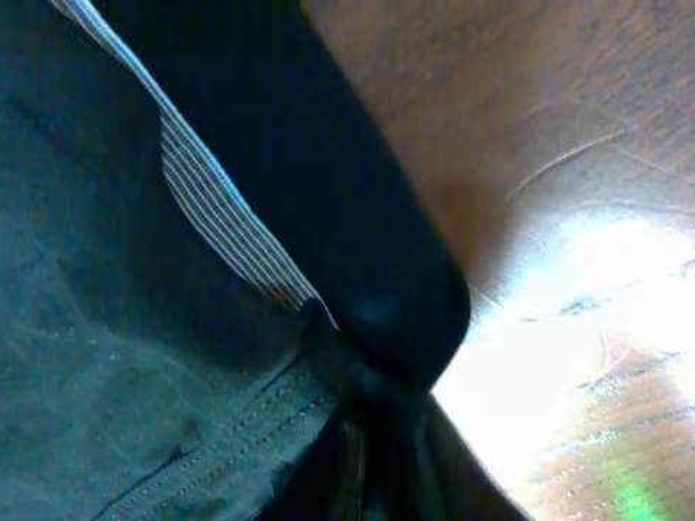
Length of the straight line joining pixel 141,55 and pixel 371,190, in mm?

40mm.

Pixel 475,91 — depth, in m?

0.07m.

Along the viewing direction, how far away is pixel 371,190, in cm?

8cm.

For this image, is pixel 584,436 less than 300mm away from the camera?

Yes.

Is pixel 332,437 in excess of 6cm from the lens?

Yes.

